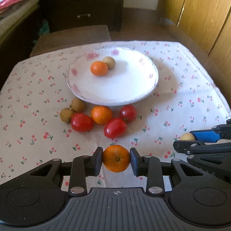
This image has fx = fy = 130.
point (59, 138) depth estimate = 20.4 cm
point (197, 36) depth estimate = 65.3 cm
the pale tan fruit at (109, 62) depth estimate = 27.2 cm
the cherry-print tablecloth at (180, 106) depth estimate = 24.5 cm
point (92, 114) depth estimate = 20.5 cm
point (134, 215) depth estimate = 4.3 cm
